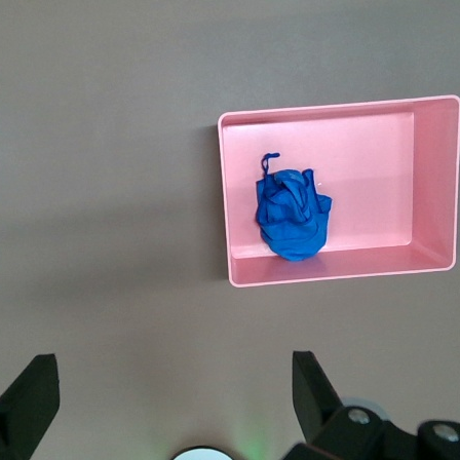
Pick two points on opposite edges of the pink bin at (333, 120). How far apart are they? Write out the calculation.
Real span ~ 33.1 cm
Opposite edges: (224, 200), (458, 182)
Span in pixels = sqrt((458 - 224)**2 + (200 - 182)**2) = 235 px
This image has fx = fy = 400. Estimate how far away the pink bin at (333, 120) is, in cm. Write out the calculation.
Depth = focal length * real span / span in pixels = 400 * 33.1 / 235 = 56.3 cm
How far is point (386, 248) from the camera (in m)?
0.641
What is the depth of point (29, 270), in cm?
65.7
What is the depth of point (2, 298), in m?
0.667
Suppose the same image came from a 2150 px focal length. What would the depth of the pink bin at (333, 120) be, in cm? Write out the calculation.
Depth = focal length * real span / span in pixels = 2150 * 33.1 / 235 = 302.8 cm
